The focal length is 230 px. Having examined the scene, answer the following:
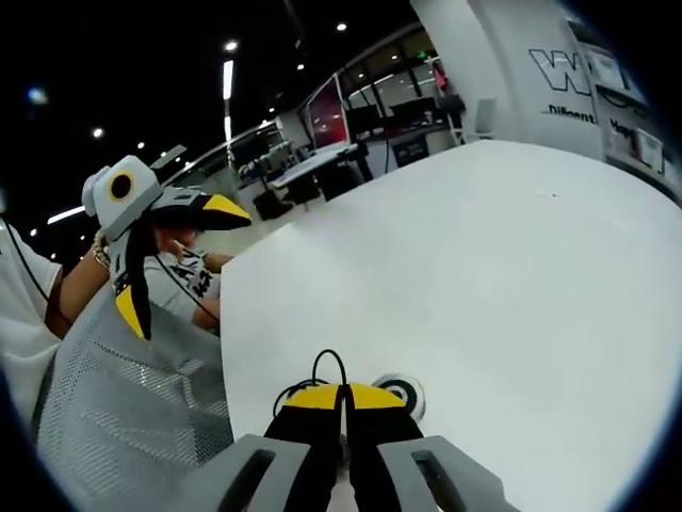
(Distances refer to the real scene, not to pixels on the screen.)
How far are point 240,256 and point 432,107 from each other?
2.33m

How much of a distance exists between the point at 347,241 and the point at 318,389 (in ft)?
0.96

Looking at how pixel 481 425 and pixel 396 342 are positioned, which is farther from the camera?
pixel 396 342

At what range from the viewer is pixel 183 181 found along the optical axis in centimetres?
333.5

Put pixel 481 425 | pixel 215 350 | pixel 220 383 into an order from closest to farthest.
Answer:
pixel 481 425
pixel 220 383
pixel 215 350

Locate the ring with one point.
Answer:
(415, 392)

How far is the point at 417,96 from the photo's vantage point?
2.17m

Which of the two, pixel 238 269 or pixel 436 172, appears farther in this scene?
pixel 436 172

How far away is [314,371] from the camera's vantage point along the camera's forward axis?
0.616ft

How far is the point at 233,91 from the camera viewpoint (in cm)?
236.0

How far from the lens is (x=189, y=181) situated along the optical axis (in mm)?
3371

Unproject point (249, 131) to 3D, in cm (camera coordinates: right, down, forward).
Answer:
(-179.8, -266.5, 345.8)

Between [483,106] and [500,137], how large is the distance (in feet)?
1.08

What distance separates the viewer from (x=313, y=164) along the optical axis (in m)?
0.58

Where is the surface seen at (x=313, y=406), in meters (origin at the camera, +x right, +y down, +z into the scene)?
(-0.012, 0.054, 0.078)

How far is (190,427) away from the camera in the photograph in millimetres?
145

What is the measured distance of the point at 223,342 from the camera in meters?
0.27

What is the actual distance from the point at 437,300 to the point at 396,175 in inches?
19.76
